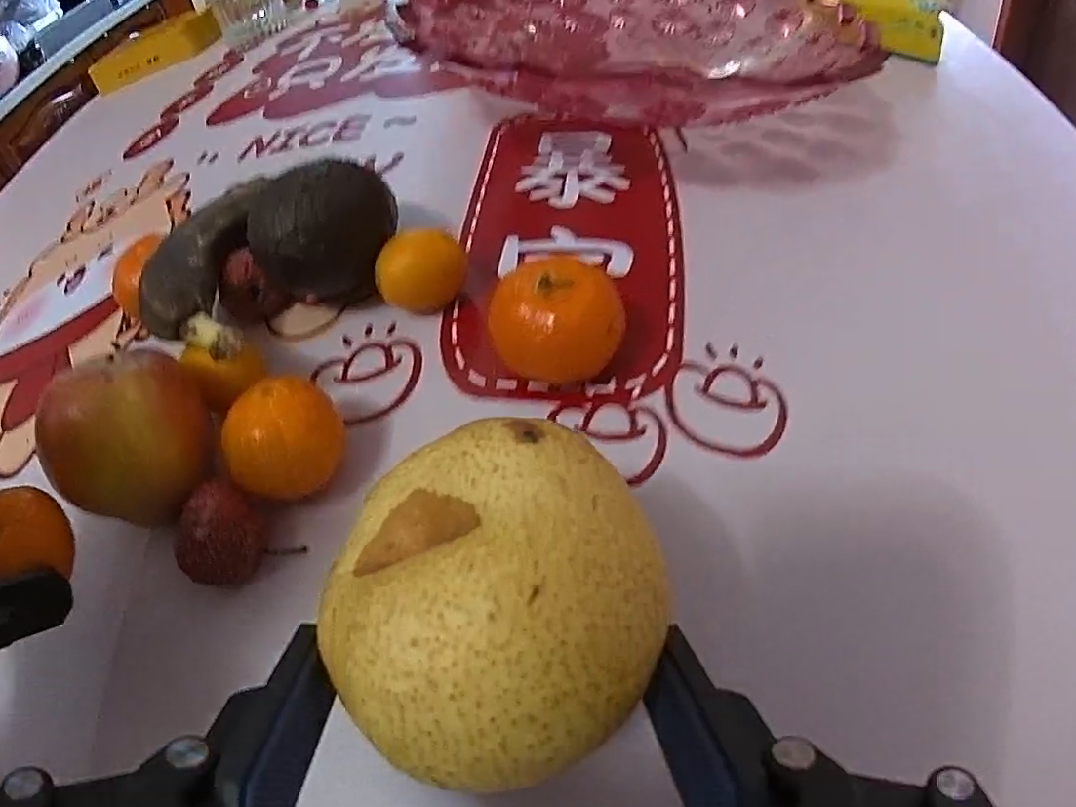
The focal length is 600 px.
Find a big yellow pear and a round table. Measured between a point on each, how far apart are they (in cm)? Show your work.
Big yellow pear: at (496, 587), depth ~ 9.1 cm
Round table: at (924, 540), depth ~ 15.5 cm
Offset in the image plane ~ 14.1 cm
Depth offset = 15.5 - 9.1 = 6.4 cm
Distance = sqrt(offset in the image plane**2 + depth offset**2) = sqrt(14.1**2 + 6.4**2) = 15.5 cm
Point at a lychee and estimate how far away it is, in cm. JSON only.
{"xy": [219, 535], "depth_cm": 16.7}
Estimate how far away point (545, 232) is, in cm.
24.4
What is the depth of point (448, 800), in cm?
14.6
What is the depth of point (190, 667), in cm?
17.5
